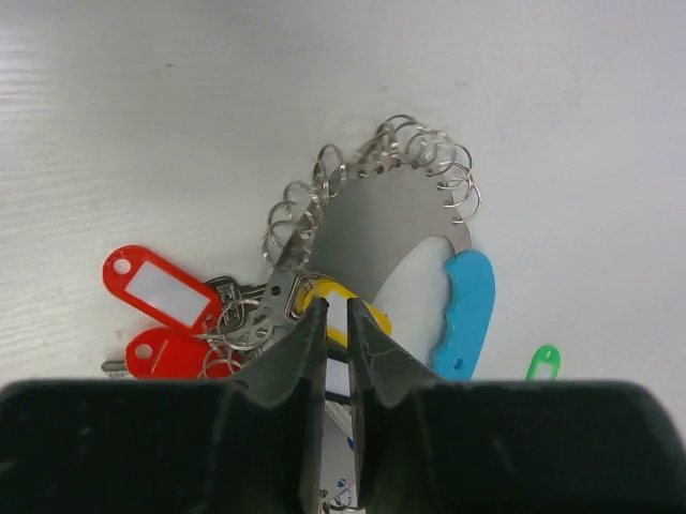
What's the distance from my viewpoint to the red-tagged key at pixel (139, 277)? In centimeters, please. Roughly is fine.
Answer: 16 centimeters.
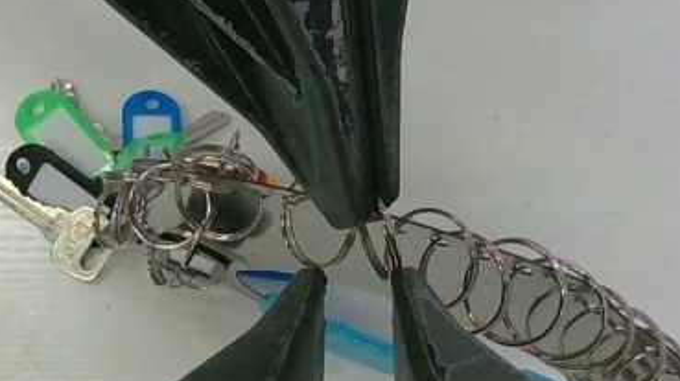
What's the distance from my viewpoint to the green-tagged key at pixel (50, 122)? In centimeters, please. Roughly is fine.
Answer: 27 centimeters.
